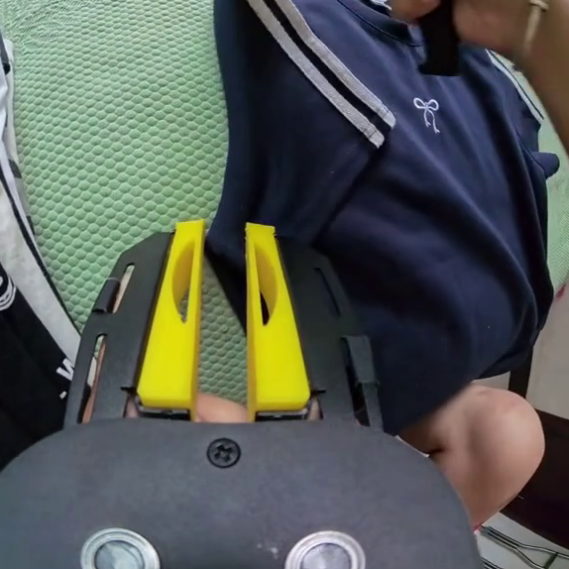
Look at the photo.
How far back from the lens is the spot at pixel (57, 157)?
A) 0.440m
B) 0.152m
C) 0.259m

B) 0.152m

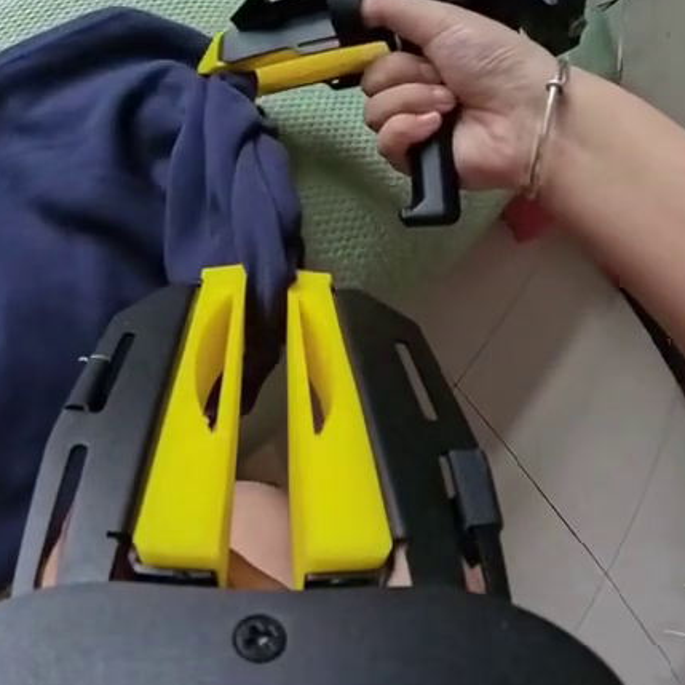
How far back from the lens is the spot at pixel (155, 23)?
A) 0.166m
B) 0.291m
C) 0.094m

B) 0.291m

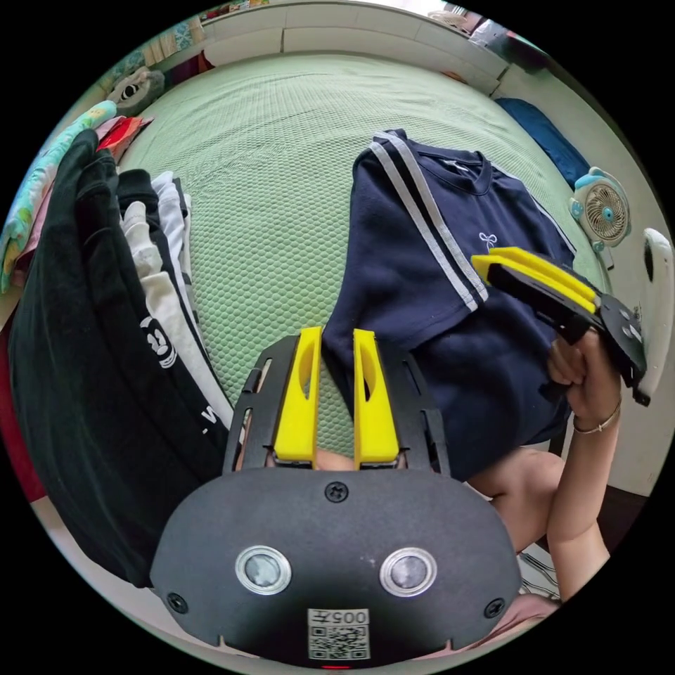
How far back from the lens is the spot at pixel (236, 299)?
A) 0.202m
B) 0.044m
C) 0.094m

A) 0.202m

